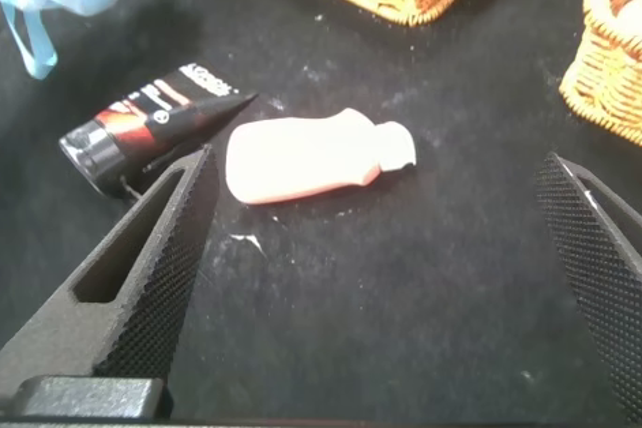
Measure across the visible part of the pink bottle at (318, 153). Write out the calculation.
Actual size ≈ 4.7 cm
Opposite edges: (314, 119), (323, 191)
Apparent size = √((323 − 314)² + (191 − 119)²) = 73 px
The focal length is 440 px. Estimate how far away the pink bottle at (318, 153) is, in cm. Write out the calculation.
Distance = focal length × actual size ÷ apparent size = 440 × 4.7 ÷ 73 = 28.3 cm
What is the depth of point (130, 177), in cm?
31.2
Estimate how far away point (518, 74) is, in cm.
28.9
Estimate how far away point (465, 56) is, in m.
0.306
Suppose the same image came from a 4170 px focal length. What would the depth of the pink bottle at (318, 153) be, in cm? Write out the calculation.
Distance = focal length × actual size ÷ apparent size = 4170 × 4.7 ÷ 73 = 268.5 cm
